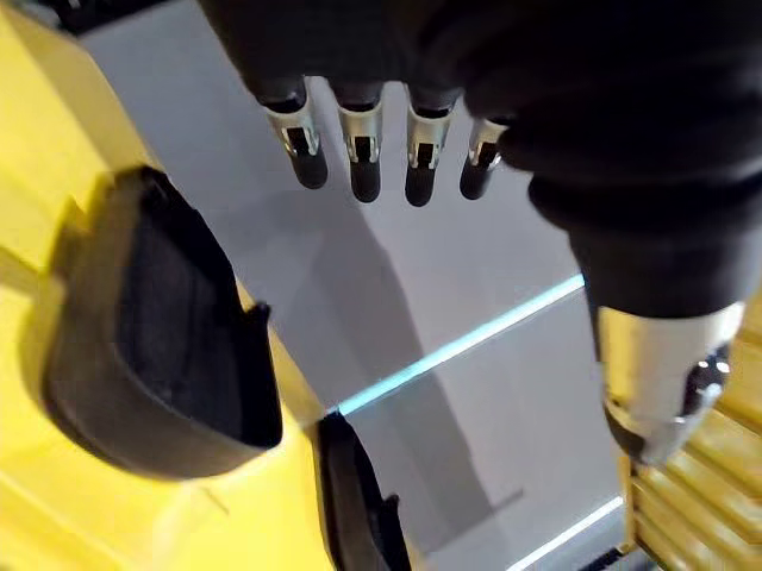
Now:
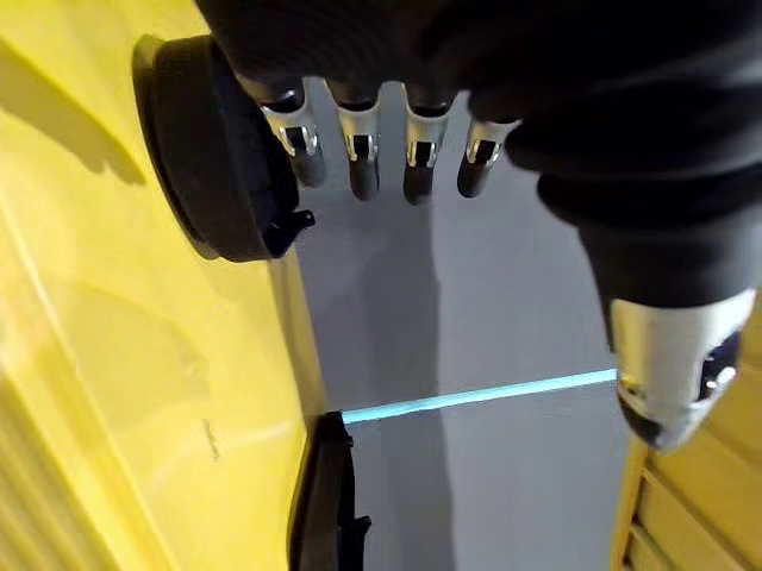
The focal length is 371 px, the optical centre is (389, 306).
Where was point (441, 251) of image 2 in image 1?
[380, 222]
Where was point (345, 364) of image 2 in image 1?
[327, 359]
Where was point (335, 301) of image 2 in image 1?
[295, 303]
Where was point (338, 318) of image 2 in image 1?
[304, 318]
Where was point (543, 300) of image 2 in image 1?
[490, 236]
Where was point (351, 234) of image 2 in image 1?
[288, 234]
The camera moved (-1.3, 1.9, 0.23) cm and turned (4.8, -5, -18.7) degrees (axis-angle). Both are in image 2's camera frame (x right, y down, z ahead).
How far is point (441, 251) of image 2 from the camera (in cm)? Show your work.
Same point in image 1: (380, 222)
Lens distortion: small
Without the rotation = (380, 222) rotated by (-4.8, 5, 18.7) degrees = (434, 260)
Parallax in y = 260 - 251 = 9 px, too small to triangulate
Estimated depth ≈ 78.0 cm
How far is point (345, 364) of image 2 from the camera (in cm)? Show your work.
Same point in image 1: (327, 359)
Lens distortion: small
Without the rotation = (327, 359) rotated by (-4.8, 5, 18.7) degrees = (340, 372)
Parallax in y = 372 - 364 = 8 px, too small to triangulate
Estimated depth ≈ 85.9 cm
